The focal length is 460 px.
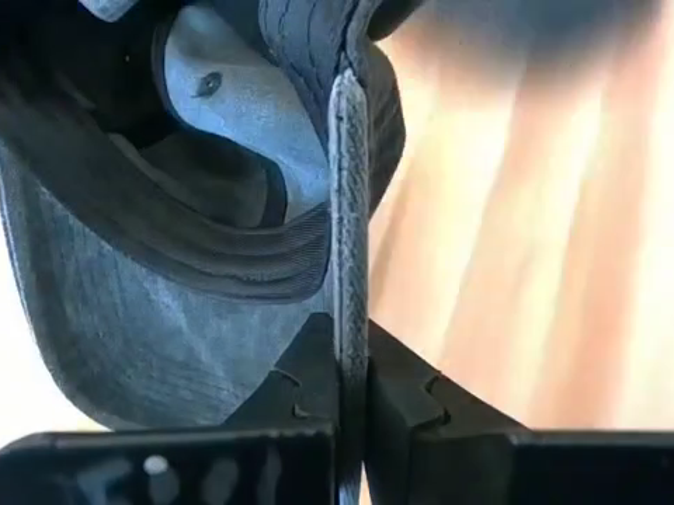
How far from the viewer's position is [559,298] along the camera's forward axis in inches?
9.80

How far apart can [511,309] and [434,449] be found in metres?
0.209

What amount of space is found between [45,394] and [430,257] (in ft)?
0.767

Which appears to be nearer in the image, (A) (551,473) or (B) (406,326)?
(A) (551,473)

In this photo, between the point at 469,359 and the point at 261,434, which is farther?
the point at 469,359

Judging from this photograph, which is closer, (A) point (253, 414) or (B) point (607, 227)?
(A) point (253, 414)

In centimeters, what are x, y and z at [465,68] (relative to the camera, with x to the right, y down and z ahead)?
(8.2, -11.8, 29.8)

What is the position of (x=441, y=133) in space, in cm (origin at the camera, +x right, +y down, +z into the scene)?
(6.3, -7.3, 28.4)

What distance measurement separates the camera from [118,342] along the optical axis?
0.490 ft

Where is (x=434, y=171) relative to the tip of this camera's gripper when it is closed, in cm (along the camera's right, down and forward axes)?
(5.5, -6.8, 16.6)

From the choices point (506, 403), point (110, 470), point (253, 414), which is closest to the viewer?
point (110, 470)

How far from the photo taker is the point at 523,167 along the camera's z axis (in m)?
0.274

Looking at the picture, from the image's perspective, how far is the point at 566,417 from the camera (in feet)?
0.757

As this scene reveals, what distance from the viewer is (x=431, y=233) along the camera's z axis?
0.865 feet

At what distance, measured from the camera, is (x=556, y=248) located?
257 mm

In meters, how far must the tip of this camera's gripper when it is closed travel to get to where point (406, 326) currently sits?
0.144

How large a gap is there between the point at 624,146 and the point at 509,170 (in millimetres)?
67

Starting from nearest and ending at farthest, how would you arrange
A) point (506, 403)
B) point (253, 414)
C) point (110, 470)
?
point (110, 470) < point (253, 414) < point (506, 403)

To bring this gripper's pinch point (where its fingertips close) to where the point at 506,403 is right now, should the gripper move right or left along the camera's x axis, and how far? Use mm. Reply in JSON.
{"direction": "right", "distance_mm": 82}

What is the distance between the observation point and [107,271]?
0.487 feet

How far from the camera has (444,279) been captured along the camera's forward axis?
0.836 feet

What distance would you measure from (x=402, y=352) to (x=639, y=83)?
290 millimetres

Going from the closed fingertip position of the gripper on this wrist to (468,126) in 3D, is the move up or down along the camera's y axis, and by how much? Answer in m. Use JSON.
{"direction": "up", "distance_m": 0.097}

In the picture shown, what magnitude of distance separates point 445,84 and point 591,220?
12.0cm

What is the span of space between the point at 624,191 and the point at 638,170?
1.6 cm

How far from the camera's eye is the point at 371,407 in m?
0.080

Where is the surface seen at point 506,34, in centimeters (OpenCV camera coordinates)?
(11.0, -14.2, 30.4)
